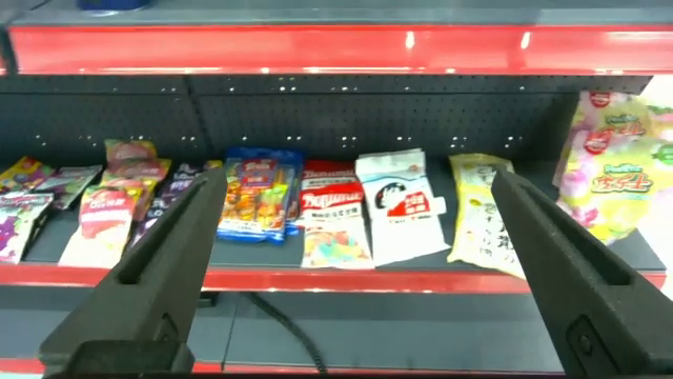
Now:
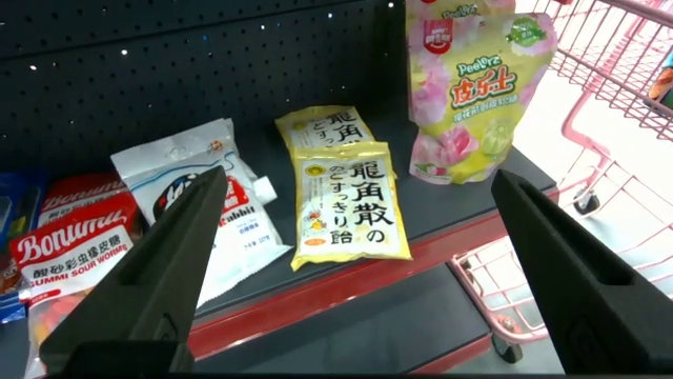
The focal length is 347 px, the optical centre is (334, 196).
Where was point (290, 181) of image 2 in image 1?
[454, 203]
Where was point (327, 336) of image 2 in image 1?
[428, 321]
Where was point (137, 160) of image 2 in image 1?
[368, 165]
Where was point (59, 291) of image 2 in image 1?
[321, 228]
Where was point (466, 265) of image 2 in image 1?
hidden
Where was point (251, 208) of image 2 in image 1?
[431, 215]
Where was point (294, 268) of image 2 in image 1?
[449, 261]
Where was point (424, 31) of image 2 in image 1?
[586, 137]
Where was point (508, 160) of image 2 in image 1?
[628, 239]
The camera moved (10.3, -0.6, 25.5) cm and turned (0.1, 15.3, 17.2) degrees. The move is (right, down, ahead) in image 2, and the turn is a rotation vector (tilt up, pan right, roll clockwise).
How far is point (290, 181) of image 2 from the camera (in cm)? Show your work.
Match in image 1: (454, 203)
Lens distortion: small
Corrected for the turn = (454, 203) rotated by (-0.1, -15.3, -17.2) degrees = (355, 183)
Shift in x = 355 − 290 = 65 px
Pixels from centre = 355 − 334 = 21 px
Depth = (focal length × move right − pixels from centre × move ahead) / shift = (347 × 10.3 − 21 × 25.5) / 65 = (3574.1 − 535.5) / 65 = 3038.6 / 65 = 46.7 cm
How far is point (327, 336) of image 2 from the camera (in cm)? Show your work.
Match in image 1: (428, 321)
Lens distortion: small
Corrected for the turn = (428, 321) rotated by (-0.1, -15.3, -17.2) degrees = (365, 297)
Shift in y = 297 − 336 = -39 px
Pixels from centre = 297 − 196 = 101 px
Depth = (focal length × move down − pixels from centre × move ahead) / shift = (347 × (-0.6) − 101 × 25.5) / (-39) = (-208.2 − 2575.5) / (-39) = -2783.7 / (-39) = 71.4 cm
